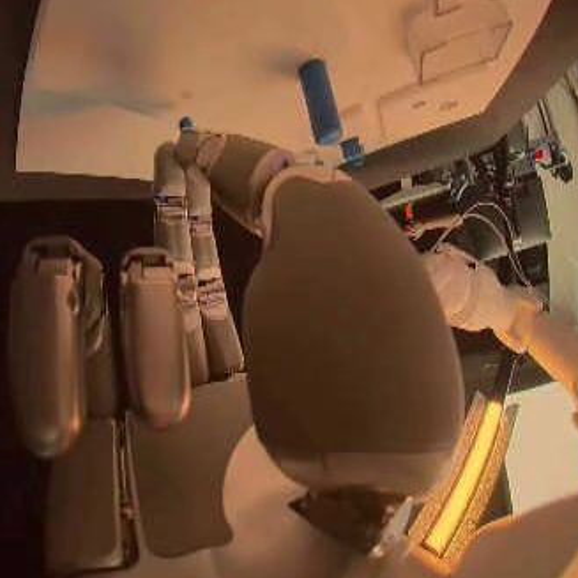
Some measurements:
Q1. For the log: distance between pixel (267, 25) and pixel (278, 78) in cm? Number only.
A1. 4.0

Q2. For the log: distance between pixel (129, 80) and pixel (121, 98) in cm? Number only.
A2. 1.5

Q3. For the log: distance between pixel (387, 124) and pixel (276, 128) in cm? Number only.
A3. 13.4

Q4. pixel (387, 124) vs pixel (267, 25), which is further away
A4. pixel (387, 124)

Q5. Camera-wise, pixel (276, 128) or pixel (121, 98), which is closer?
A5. pixel (121, 98)

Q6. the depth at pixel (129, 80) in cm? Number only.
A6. 8.1

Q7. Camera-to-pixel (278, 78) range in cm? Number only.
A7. 12.4

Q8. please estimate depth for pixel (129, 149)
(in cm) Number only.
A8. 14.5

